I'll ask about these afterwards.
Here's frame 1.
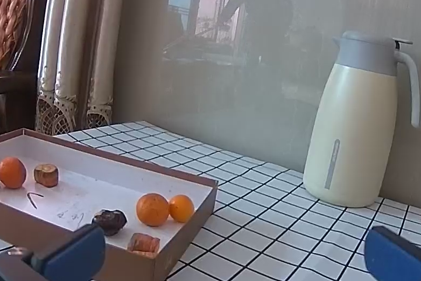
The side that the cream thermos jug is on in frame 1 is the right.
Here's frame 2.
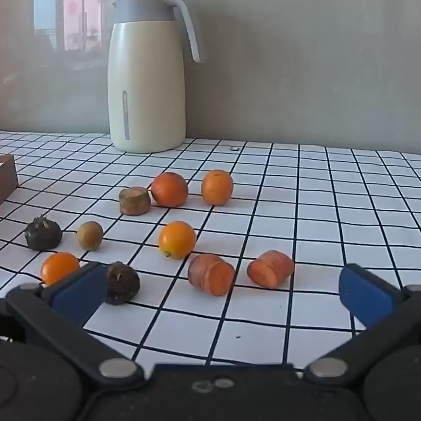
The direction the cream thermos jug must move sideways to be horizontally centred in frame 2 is right.
